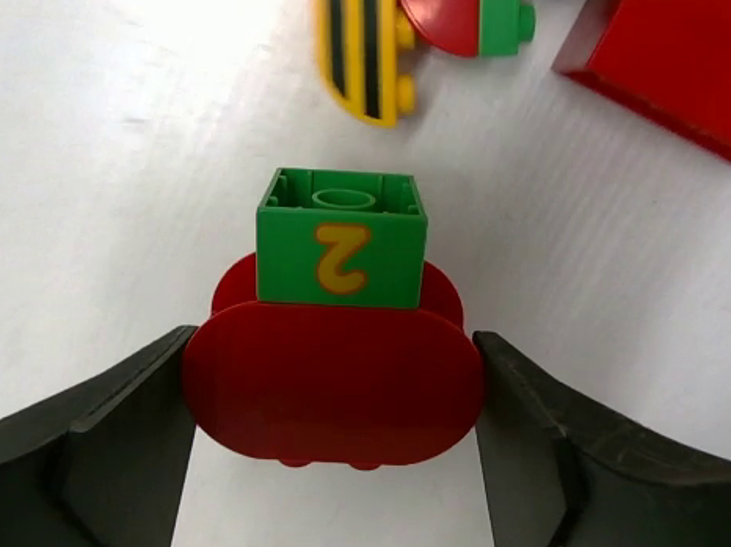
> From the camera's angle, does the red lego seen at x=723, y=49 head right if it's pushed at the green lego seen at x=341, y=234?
no
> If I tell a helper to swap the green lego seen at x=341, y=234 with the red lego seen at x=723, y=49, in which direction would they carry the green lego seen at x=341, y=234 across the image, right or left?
right
